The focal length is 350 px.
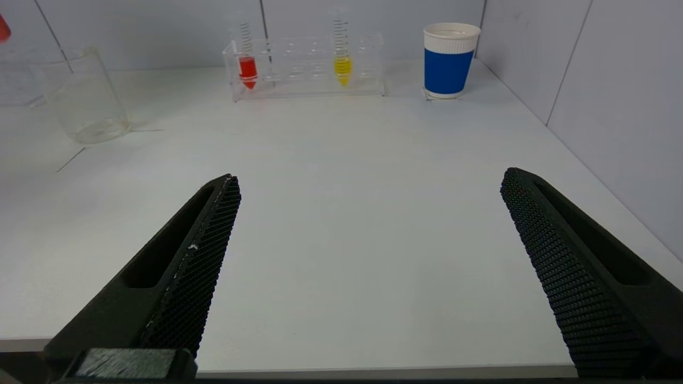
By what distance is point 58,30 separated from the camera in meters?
0.64

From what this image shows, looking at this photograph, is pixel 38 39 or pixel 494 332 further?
pixel 38 39

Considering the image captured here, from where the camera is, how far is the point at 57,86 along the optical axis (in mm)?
404

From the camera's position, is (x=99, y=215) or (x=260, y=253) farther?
(x=99, y=215)

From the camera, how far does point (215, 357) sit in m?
0.22

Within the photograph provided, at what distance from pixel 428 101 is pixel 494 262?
0.31 metres

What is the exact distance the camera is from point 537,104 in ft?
1.51

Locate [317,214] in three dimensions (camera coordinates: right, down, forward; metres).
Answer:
(-0.025, 0.017, 0.325)

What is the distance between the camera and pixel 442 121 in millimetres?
462

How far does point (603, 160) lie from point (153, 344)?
41.4 centimetres

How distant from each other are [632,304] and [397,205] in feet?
0.86

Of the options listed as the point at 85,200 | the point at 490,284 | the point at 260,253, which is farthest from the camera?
the point at 85,200

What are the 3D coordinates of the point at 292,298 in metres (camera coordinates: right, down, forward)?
(-0.038, 0.075, 0.254)

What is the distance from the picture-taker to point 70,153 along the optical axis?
433 millimetres

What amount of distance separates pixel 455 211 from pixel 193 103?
43.5 cm

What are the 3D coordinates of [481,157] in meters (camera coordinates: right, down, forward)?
(0.156, -0.045, 0.393)

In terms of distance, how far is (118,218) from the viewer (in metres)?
0.33

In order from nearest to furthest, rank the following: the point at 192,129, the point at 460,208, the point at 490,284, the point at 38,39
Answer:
the point at 490,284
the point at 460,208
the point at 192,129
the point at 38,39

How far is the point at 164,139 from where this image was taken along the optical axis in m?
0.45

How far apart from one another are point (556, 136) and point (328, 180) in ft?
0.94

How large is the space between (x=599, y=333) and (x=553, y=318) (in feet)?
0.61

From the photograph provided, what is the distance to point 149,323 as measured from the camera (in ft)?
0.23

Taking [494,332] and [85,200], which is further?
[85,200]
